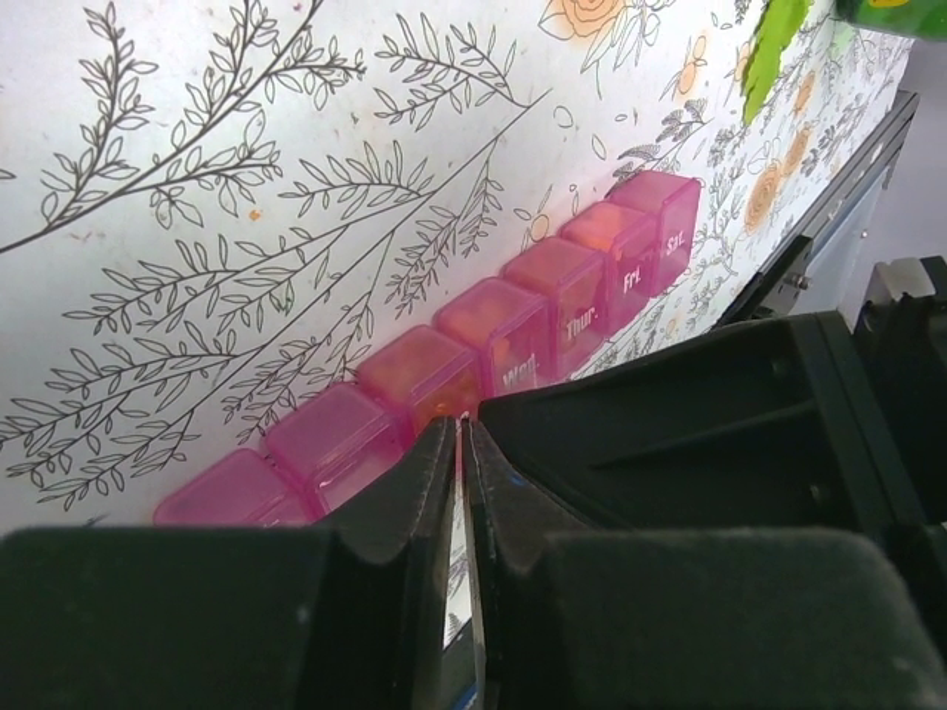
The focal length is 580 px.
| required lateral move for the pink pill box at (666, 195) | right |
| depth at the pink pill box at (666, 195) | 20.0 cm |
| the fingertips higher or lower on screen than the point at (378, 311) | lower |
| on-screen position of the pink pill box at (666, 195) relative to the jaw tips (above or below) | above |
